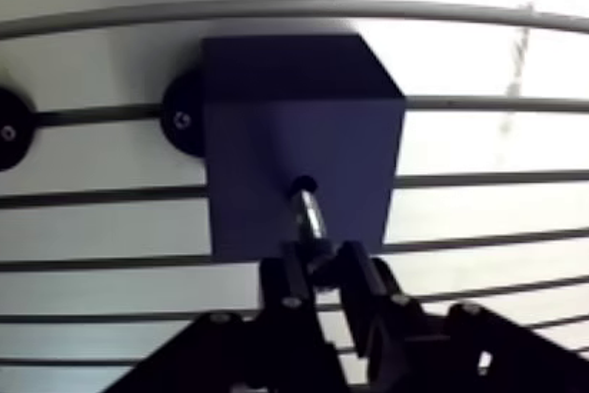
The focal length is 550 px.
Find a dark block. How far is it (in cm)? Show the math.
Pixel: (302, 95)
Endpoints: (207, 149), (398, 145)
Apparent span = √((398 - 207)² + (149 - 145)²) = 191 px
True span ≈ 7.2 cm
Depth = focal length × true span / apparent span = 550 × 7.2 / 191 = 20.7 cm
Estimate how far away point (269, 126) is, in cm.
19.4
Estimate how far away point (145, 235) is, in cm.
31.4
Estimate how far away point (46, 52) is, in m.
0.243
